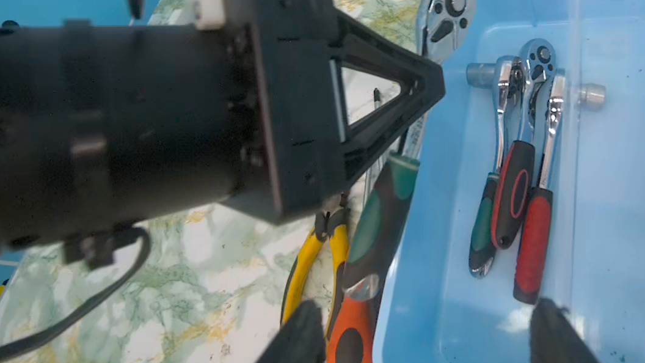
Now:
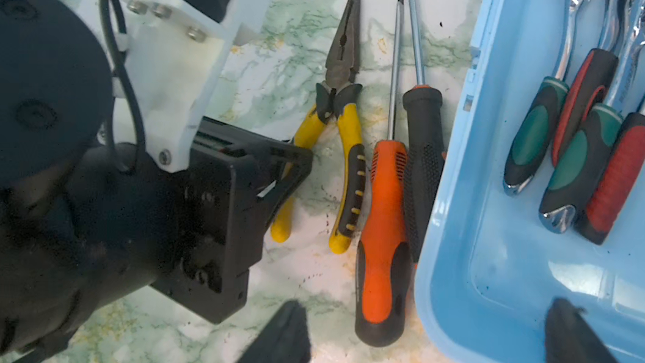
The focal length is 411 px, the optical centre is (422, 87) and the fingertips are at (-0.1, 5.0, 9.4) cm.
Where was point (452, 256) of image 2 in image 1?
[420, 333]
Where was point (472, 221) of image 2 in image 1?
[437, 300]
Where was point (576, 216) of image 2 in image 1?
[513, 281]
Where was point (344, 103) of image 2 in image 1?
[335, 225]
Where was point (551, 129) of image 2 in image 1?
[492, 213]
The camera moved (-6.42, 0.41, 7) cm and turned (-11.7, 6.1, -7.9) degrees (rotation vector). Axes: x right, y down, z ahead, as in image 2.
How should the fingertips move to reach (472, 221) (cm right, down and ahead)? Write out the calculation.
Same point in image 1: (437, 300)
Lens distortion: small
Without the rotation = (437, 300) rotated by (11.7, -6.1, 7.9) degrees = (372, 201)
Disparity in x = 372 - 472 = -100 px
Pixels from centre = 372 - 422 = -50 px
Depth = (focal length × move right - pixels from centre × move ahead) / disparity = (411 × (-6.42) - (-50) × 7) / (-100) = (-2638.62 - (-350)) / (-100) = -2288.62 / (-100) = 22.9 cm
Right of the camera ≈ 2.8 cm
Down from the camera ≈ 7.0 cm
Offset = (right, down, depth) - fingertips = (2.8, 7.0, 22.9) - (-0.1, 5.0, 9.4) = (2.9, 2.0, 13.5) cm
Is that point where the fingertips would close? no
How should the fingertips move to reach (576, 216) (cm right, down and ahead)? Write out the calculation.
Same point in image 1: (513, 281)
Lens distortion: small
Without the rotation = (513, 281) rotated by (11.7, -6.1, 7.9) degrees = (444, 191)
Disparity in x = 444 - 576 = -132 px
Pixels from centre = 444 - 422 = 22 px
Depth = (focal length × move right - pixels from centre × move ahead) / disparity = (411 × (-6.42) - 22 × 7) / (-132) = (-2638.62 - 154) / (-132) = -2792.62 / (-132) = 21.2 cm
Right of the camera ≈ 7.9 cm
Down from the camera ≈ 6.2 cm
Offset = (right, down, depth) - fingertips = (7.9, 6.2, 21.2) - (-0.1, 5.0, 9.4) = (8.0, 1.2, 11.8) cm
Is that point where the fingertips would close? no
